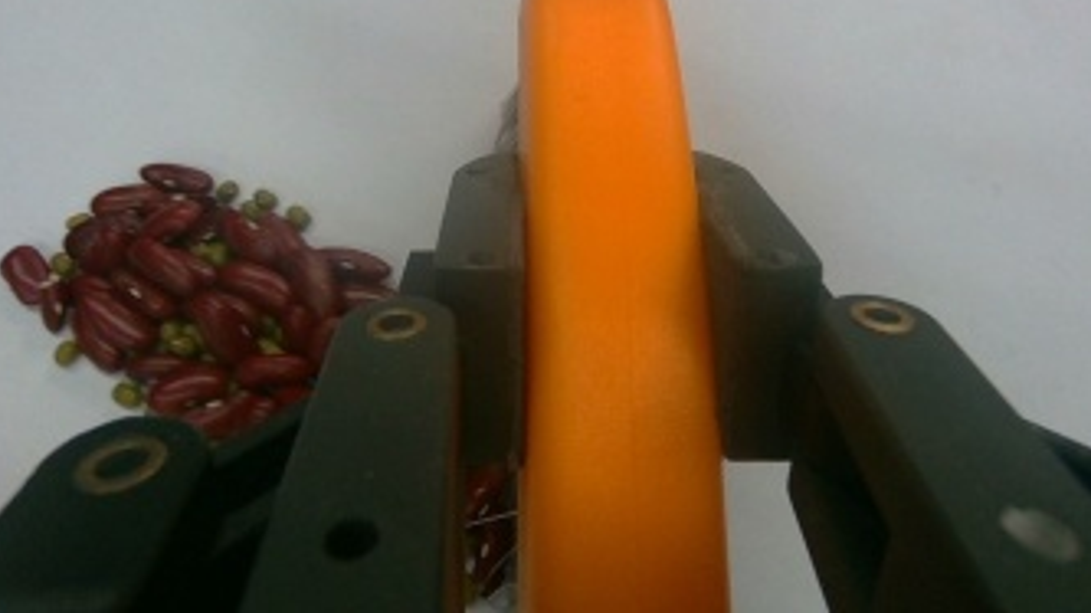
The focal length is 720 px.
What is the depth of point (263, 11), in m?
0.183
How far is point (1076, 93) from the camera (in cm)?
20.0
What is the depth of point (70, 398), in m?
0.139
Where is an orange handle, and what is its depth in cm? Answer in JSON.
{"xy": [624, 542], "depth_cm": 7.1}
